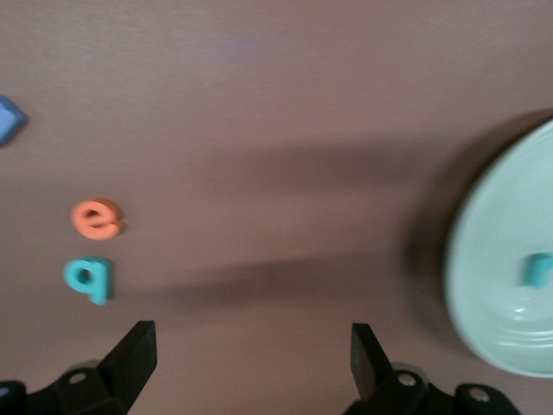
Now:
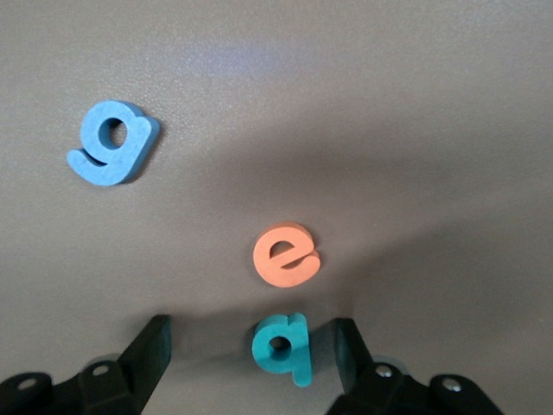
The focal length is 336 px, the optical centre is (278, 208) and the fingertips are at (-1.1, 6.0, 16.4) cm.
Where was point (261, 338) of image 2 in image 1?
[72, 267]
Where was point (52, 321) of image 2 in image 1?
out of view
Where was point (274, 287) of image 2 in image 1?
[85, 237]
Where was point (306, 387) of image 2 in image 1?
[101, 306]
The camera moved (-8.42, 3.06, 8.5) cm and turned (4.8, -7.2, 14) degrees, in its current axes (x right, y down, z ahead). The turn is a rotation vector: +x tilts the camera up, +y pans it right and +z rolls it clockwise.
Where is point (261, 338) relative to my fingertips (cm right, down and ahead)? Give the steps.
Same point in image 1: (72, 267)
Lens distortion: small
Corrected for the turn = (72, 267) rotated by (-4.8, 7.2, -14) degrees = (144, 333)
Parallax in x = 144 - 261 = -117 px
Pixels from centre = 144 - 278 = -134 px
Depth = (focal length * move right - pixels from centre * move ahead) / parallax = (336 * (-8.42) - (-134) * 8.5) / (-117) = (-2829.12 - (-1139)) / (-117) = -1690.12 / (-117) = 14.4 cm
Right of the camera = (x - centre x) * depth / focal length = (261 - 278) * 14.4 / 336 = -0.7 cm
Down from the camera = (y - centre y) * depth / focal length = (338 - 208) * 14.4 / 336 = 5.6 cm
Offset = (right, down, depth) - fingertips = (-0.7, 5.6, 14.4) - (-1.1, 6.0, 16.4) = (0.4, -0.4, -2.0) cm
Between the fingers? yes
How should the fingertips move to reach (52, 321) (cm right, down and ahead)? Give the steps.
Same point in image 1: out of view, so can't triangulate
Depth by eye ≈ 14.9 cm
Right of the camera ≈ -10.2 cm
Down from the camera ≈ 5.1 cm
Offset = (right, down, depth) - fingertips = (-10.2, 5.1, 14.9) - (-1.1, 6.0, 16.4) = (-9.1, -0.9, -1.5) cm
Between the fingers? no
